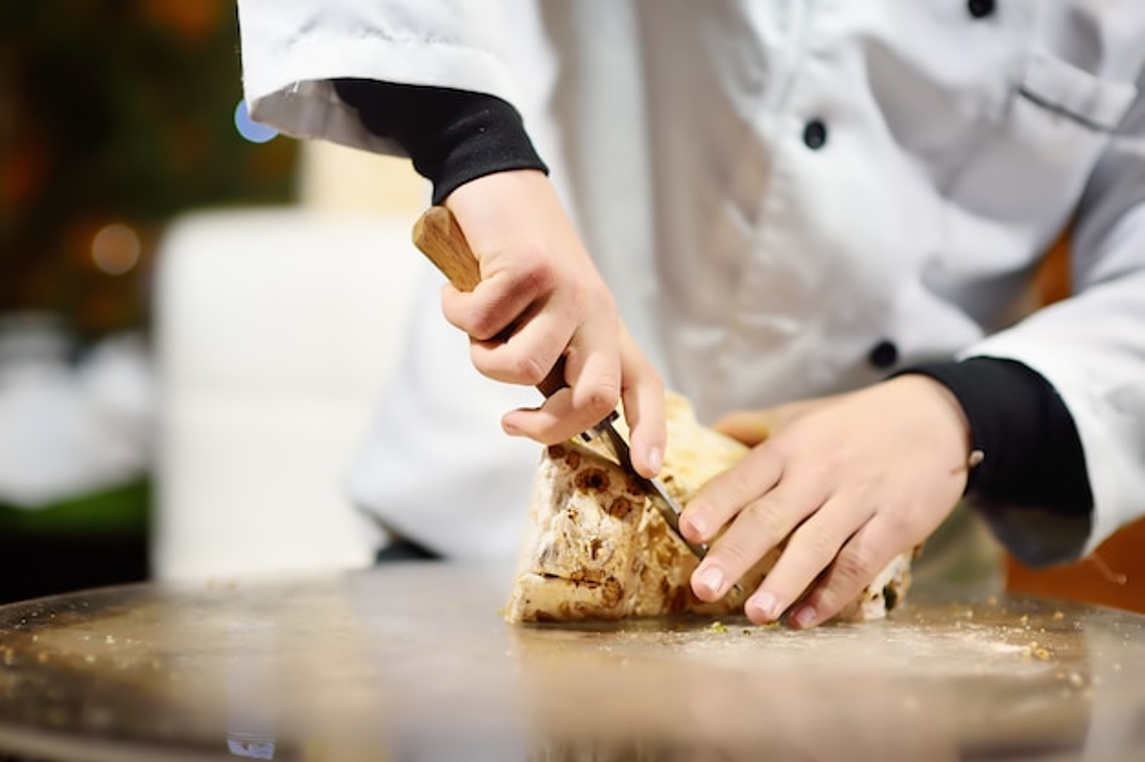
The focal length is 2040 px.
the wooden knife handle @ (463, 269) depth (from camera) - 95.3 centimeters
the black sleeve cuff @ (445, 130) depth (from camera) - 101.0 centimeters
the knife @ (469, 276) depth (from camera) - 95.4 centimeters
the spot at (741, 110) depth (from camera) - 118.7 centimeters
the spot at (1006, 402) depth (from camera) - 108.8 centimeters
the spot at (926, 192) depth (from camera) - 121.6 centimeters
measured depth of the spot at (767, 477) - 101.7 centimeters
